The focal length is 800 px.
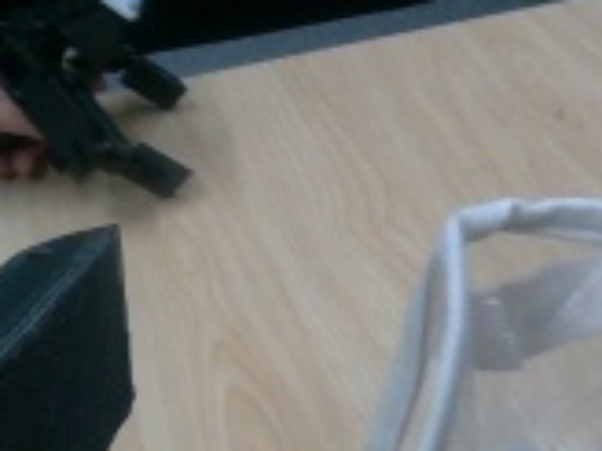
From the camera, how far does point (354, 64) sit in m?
0.606

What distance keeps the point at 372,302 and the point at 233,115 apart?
19.7cm

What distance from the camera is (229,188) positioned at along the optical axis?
0.505 metres

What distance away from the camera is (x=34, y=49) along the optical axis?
0.445 m

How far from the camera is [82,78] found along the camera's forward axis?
46.9 cm

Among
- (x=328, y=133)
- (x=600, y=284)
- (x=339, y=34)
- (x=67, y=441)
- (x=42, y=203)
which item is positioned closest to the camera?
(x=67, y=441)

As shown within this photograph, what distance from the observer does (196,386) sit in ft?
1.300

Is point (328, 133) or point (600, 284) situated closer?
point (600, 284)

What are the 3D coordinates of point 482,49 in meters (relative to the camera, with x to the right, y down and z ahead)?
(0.142, -0.137, 0.614)

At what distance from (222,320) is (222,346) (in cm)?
1.8

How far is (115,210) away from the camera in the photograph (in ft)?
1.621

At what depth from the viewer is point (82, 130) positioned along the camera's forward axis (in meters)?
0.445

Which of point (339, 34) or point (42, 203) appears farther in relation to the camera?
point (339, 34)

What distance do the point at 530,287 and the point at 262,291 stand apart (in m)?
0.251

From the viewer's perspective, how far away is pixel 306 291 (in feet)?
1.438

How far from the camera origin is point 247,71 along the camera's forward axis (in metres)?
0.603

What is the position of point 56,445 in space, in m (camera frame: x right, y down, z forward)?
(-0.024, 0.021, 0.079)

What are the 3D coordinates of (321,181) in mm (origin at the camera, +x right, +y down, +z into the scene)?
(14, -28, 505)

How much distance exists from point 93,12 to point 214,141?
125 mm

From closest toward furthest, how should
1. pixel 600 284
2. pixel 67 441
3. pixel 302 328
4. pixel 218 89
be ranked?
pixel 67 441
pixel 600 284
pixel 302 328
pixel 218 89

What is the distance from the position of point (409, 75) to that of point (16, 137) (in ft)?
0.907

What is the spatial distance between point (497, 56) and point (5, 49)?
0.351m

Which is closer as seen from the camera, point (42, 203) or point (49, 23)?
point (49, 23)
